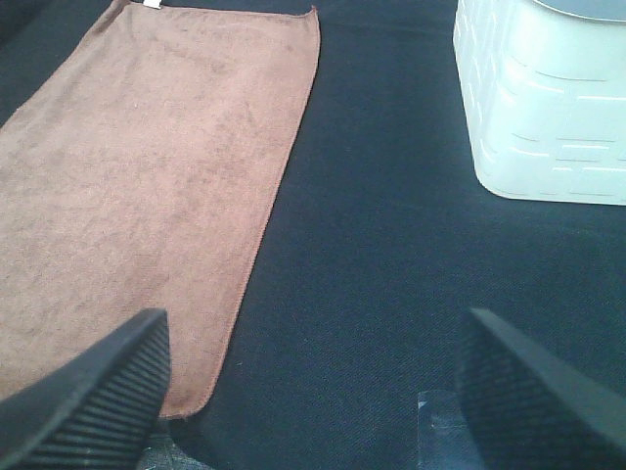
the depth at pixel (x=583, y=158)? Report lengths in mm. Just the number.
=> 433
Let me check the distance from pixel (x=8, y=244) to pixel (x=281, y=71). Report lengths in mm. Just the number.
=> 358
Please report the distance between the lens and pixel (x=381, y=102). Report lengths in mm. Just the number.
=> 585
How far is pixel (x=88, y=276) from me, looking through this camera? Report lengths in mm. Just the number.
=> 425
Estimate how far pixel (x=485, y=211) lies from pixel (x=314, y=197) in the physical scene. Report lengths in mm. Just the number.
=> 168
